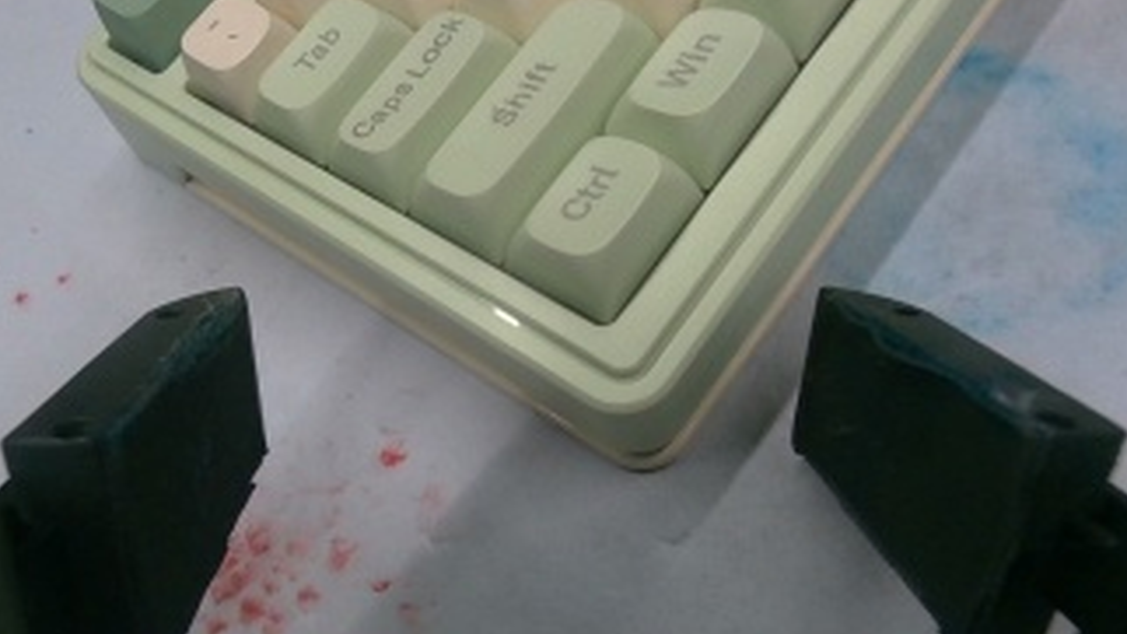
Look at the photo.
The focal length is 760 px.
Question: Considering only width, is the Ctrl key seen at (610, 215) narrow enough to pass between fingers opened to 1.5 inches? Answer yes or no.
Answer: yes

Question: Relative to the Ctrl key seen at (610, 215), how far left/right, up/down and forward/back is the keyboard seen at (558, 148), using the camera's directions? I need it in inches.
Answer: left by 0.2 inches; up by 0.4 inches; forward by 0.4 inches

